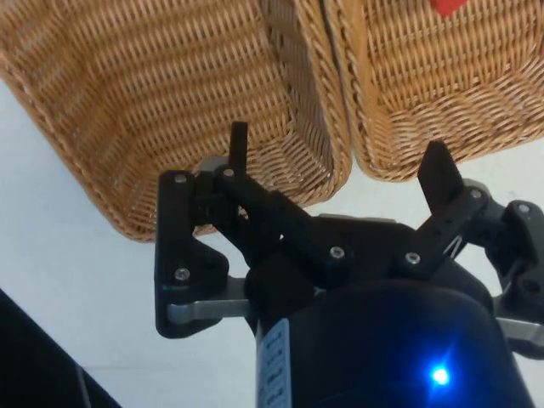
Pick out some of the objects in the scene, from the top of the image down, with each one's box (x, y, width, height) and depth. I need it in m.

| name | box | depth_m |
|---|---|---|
| brown wicker basket | [0, 0, 351, 241] | 0.393 |
| brown wicker basket | [324, 0, 220, 180] | 0.409 |

